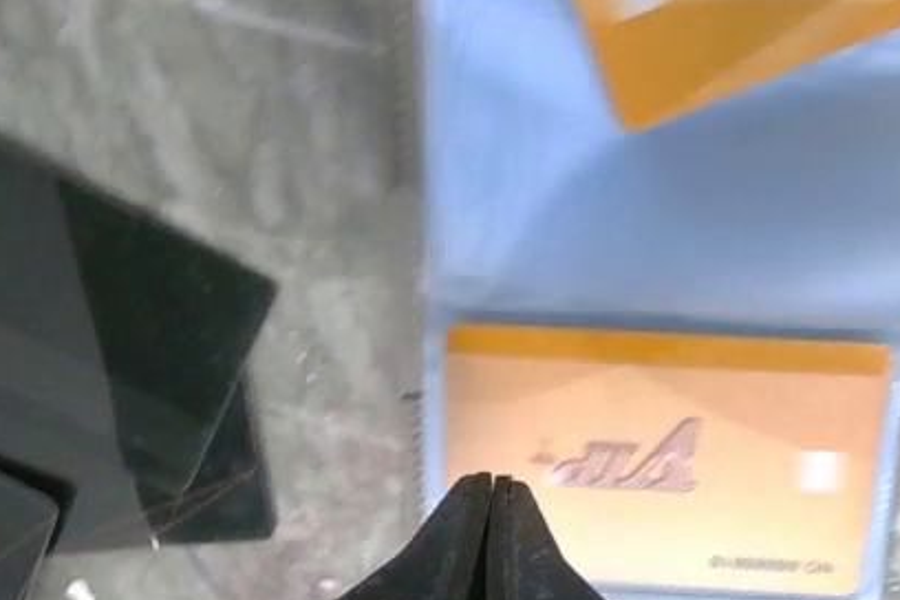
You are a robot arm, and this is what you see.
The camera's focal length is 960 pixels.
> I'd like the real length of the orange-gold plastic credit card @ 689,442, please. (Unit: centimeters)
8.5
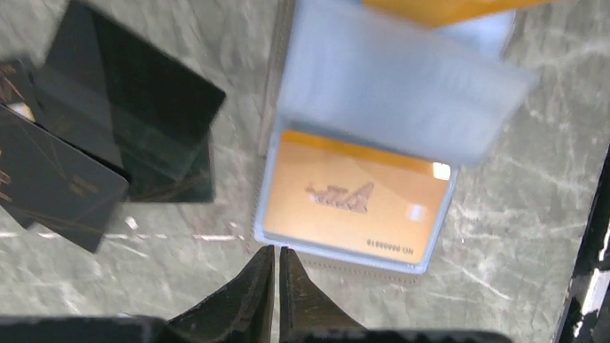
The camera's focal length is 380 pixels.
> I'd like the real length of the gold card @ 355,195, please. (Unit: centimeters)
8.8
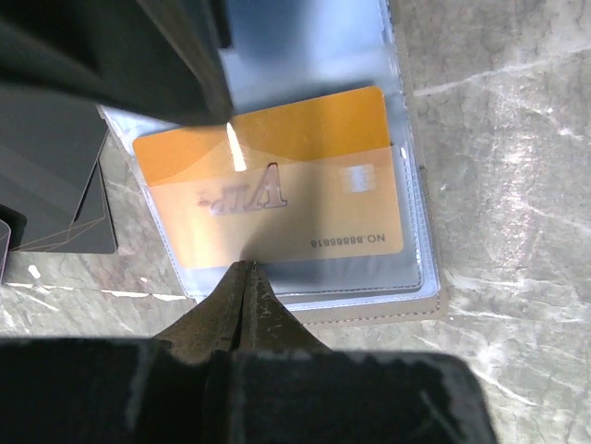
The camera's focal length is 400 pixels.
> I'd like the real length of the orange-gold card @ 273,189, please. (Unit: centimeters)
8.3
